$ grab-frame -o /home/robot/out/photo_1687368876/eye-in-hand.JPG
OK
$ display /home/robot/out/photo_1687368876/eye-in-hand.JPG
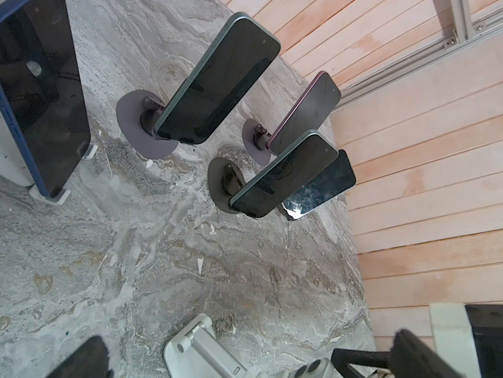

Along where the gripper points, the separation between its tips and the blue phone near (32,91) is 13.0 cm.
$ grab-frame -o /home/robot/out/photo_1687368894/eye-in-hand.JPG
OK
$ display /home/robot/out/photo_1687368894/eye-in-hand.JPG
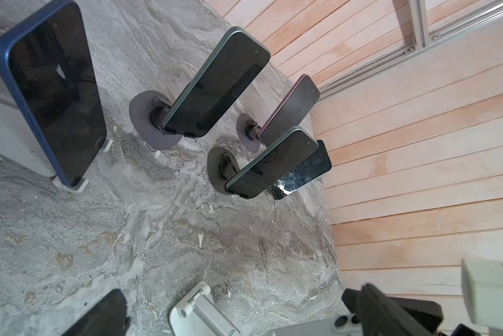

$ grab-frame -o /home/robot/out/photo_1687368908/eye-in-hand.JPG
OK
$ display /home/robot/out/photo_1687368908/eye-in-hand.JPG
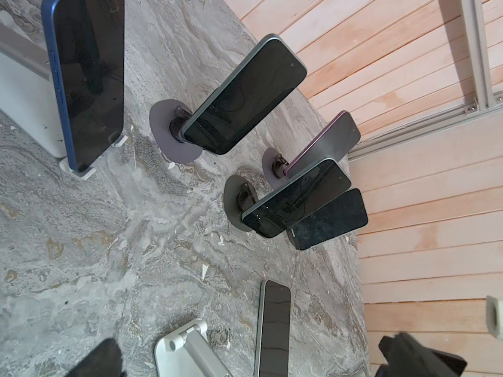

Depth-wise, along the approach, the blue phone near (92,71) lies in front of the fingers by 17.4 cm.
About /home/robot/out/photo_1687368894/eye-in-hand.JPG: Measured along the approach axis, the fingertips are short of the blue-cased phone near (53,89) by 11.4 cm.
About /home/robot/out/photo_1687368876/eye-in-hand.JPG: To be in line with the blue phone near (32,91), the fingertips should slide 13.3 cm to the left.
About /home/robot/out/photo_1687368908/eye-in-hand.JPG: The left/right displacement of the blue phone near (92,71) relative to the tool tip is 12.1 cm to the left.
